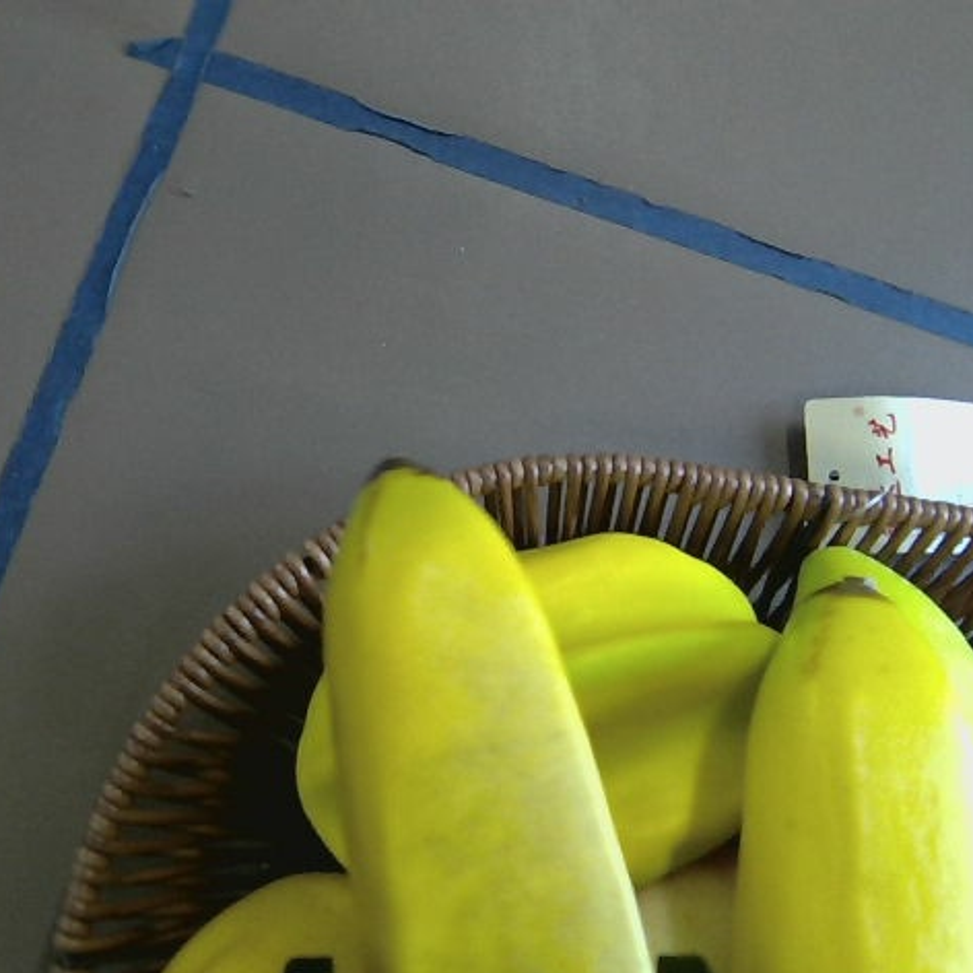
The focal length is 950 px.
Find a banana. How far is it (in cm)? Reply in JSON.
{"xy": [491, 881], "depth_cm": 11.1}
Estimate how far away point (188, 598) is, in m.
0.242
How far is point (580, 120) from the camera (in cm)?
27.1
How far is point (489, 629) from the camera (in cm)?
12.8
